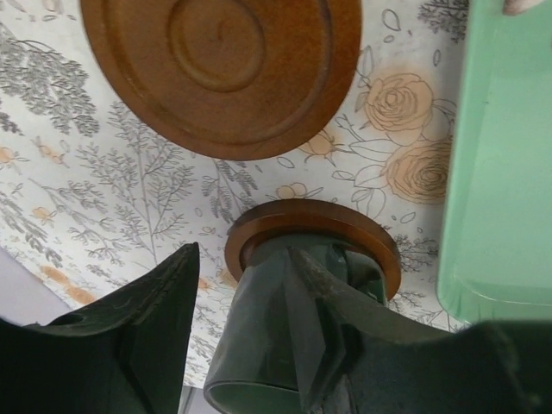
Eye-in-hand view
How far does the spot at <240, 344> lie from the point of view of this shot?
Approx. 168 millimeters.
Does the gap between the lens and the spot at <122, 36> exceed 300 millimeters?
No.
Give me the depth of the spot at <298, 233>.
Approx. 210 millimeters.
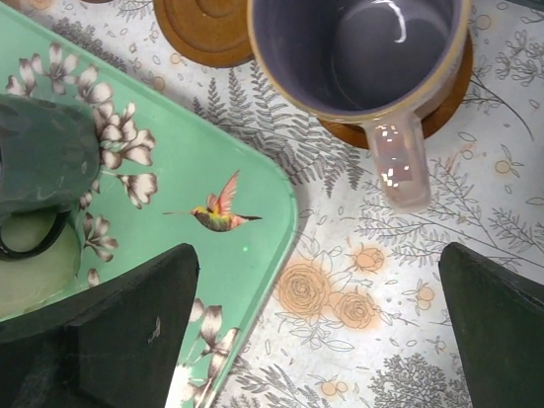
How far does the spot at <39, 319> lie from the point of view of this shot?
Approx. 87 millimeters.
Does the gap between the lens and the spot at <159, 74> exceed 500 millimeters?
No.
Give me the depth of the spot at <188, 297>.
Approx. 143 millimeters.
